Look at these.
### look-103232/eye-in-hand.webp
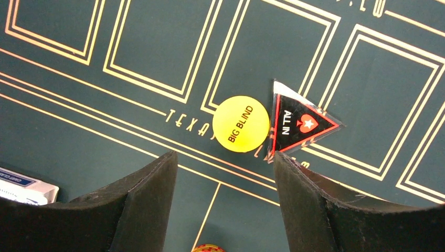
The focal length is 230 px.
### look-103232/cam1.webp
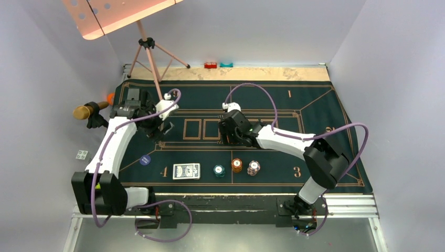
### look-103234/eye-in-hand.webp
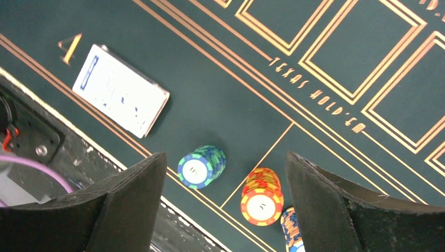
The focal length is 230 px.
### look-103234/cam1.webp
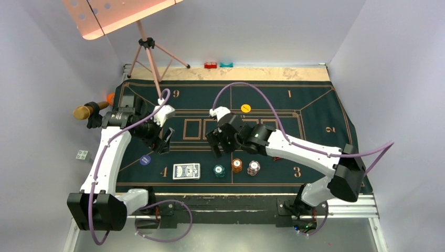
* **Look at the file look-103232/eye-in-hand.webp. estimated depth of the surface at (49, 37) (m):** 0.20
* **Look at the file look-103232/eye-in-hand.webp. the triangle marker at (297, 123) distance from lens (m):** 0.19
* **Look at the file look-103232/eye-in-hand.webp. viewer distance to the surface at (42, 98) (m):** 0.21
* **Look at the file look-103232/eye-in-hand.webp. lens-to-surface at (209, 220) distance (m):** 0.22
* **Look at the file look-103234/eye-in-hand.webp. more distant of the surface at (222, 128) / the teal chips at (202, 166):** surface at (222, 128)
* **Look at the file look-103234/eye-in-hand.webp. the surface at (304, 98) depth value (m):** 0.27
